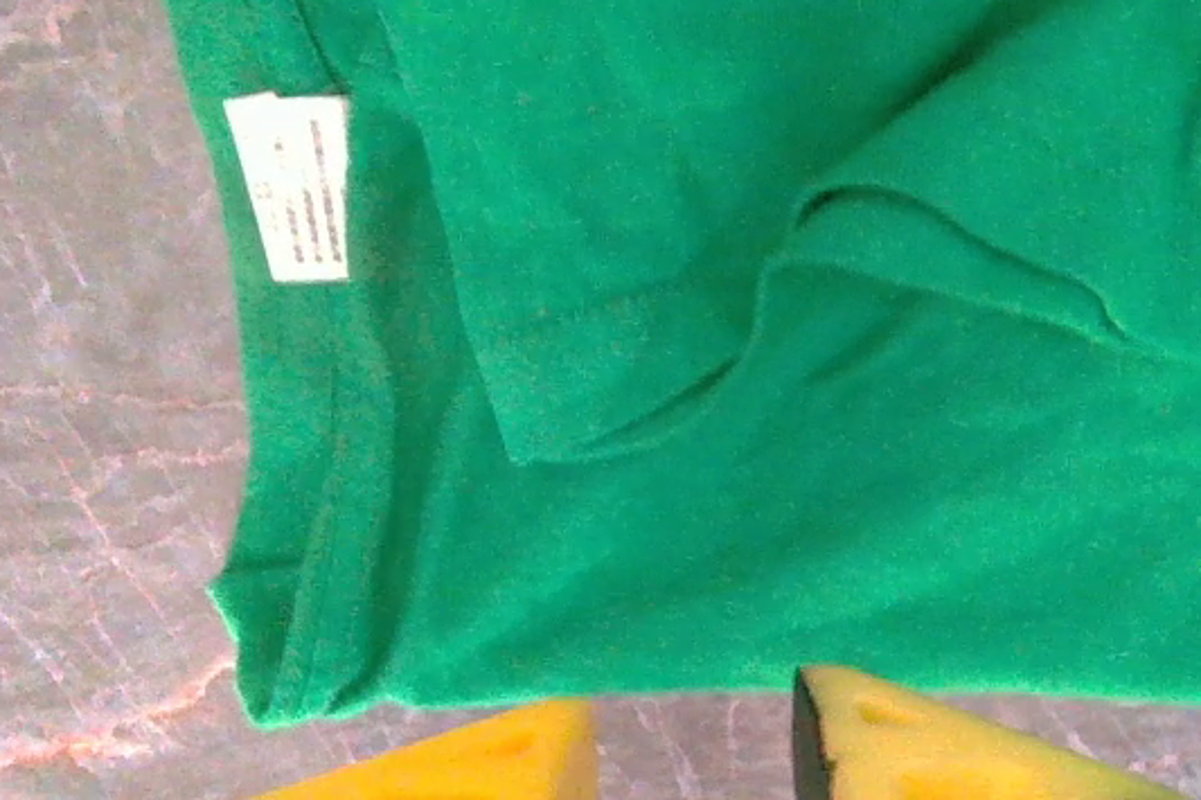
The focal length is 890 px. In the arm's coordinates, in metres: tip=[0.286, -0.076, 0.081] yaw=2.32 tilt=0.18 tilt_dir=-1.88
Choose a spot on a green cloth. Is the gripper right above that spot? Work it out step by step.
Green cloth: at (879, 244)
Spot straight below the gripper: (728, 477)
Offset right in the picture ≈ 0.024 m
Offset up in the picture ≈ 0.042 m
Picture right, in the arm's axes = (cos(yaw), sin(yaw)) = (cos(2.32), sin(2.32)) = (-0.681, 0.732)
Picture up, in the arm's axes = (-sin(yaw), cos(yaw)) = (-0.732, -0.681)
Move = offset right × picture right + offset up × picture up = 0.024 × (-0.681, 0.732) + 0.042 × (-0.732, -0.681) = (-0.047, -0.011) m
Goal = tip + move = (0.286, -0.076) + (-0.047, -0.011) = (0.239, -0.087) m
Distance to move = √((-0.047)² + (-0.011)²) = 0.048 m
Lined up (within 0.02 m)? 0.048 ≥ 0.02, so no
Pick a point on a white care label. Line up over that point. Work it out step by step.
White care label: at (289, 136)
Spot straight below the gripper: (728, 477)
Offset right in the picture ≈ -0.073 m
Offset up in the picture ≈ 0.060 m
Picture right, in the arm's axes = (cos(yaw), sin(yaw)) = (cos(2.32), sin(2.32)) = (-0.681, 0.732)
Picture up, in the arm's axes = (-sin(yaw), cos(yaw)) = (-0.732, -0.681)
Move = offset right × picture right + offset up × picture up = -0.073 × (-0.681, 0.732) + 0.060 × (-0.732, -0.681) = (0.006, -0.094) m
Goal = tip + move = (0.286, -0.076) + (0.006, -0.094) = (0.292, -0.170) m
Distance to move = √(0.006² + (-0.094)²) = 0.094 m
Lined up already (within 0.02 m)? 0.094 ≥ 0.02, so no
